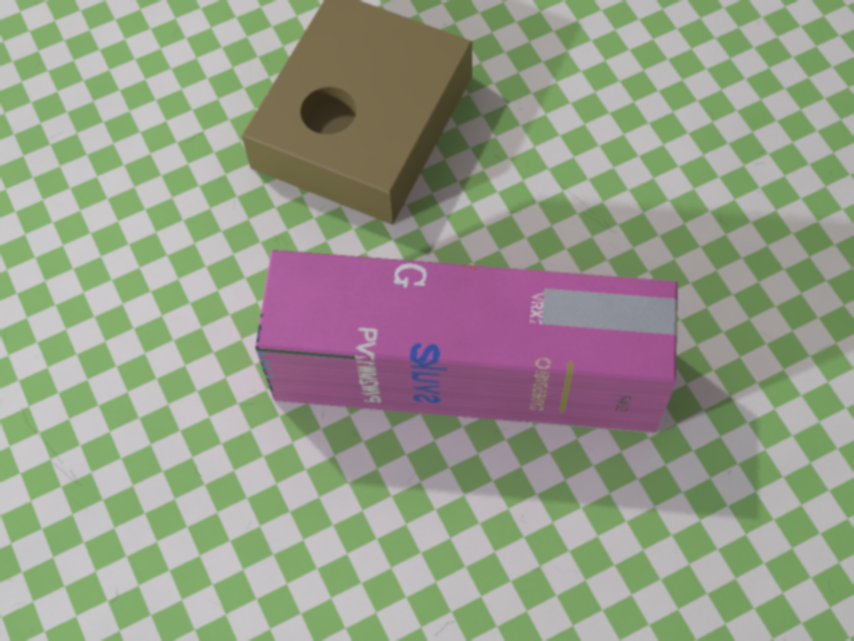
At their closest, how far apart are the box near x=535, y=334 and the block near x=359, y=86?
0.034 meters.
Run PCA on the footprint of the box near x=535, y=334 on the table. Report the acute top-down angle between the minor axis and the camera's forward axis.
6°.
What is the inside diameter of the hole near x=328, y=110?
0.018 meters.
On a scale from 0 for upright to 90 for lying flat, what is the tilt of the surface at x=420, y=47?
90°.
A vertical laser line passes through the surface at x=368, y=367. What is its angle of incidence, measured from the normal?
90°.
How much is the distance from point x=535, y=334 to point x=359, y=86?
0.114 meters.
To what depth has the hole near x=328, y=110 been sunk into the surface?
0.010 meters.
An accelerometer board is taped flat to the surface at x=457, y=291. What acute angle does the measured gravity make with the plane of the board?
90°.
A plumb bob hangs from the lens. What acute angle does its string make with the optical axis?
25°.
